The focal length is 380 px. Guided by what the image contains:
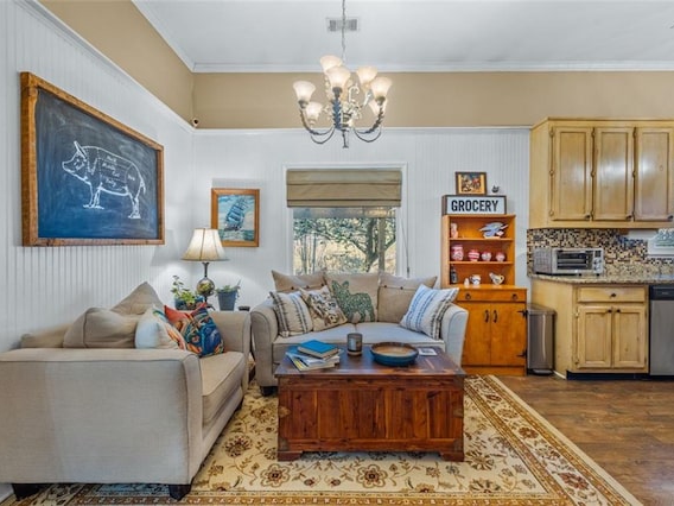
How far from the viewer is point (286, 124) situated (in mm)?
4210

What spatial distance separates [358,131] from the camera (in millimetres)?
4111

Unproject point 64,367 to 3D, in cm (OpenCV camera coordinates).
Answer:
(-126, 53, 175)

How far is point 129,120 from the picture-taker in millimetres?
2969

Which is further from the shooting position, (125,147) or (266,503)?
(125,147)

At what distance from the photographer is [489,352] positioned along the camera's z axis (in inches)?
144

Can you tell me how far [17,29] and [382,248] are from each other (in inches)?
135

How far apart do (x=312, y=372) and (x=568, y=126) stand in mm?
3469

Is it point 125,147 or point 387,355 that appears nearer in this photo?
point 387,355

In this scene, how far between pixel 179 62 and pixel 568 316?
4535 mm

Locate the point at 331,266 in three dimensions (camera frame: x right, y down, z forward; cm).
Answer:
(-6, 16, 443)

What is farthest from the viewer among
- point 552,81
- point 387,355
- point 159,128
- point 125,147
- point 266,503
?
point 552,81

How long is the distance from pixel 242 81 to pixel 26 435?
369cm

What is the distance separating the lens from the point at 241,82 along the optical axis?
421cm

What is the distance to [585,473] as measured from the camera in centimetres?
208

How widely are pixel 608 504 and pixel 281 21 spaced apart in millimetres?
4002

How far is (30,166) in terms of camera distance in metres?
1.95

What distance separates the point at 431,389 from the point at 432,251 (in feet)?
7.36

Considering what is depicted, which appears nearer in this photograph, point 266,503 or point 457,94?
point 266,503

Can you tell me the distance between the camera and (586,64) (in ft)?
13.4

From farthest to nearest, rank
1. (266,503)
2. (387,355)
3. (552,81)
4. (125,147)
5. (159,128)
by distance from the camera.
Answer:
(552,81)
(159,128)
(125,147)
(387,355)
(266,503)

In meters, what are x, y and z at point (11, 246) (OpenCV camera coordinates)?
(-1.62, -0.03, 1.89)

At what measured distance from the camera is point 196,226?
426 cm
